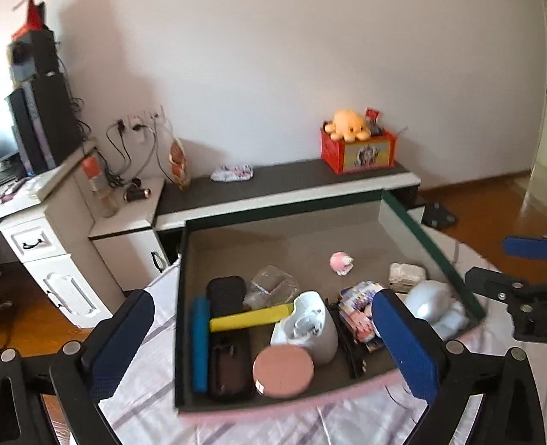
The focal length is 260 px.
pixel (447, 228) range from camera: 140 cm.
distance from pixel (343, 240) to pixel (447, 228): 144 cm.
pixel (350, 312) z distance from camera: 22 cm.
pixel (123, 163) vs pixel (343, 240) farther: Pixel (123, 163).
pixel (324, 162) depth beyond pixel (369, 181): 17 cm.
direct distance pixel (123, 163)–pixel (159, 204): 31 cm.
depth reading for pixel (159, 204): 106 cm.
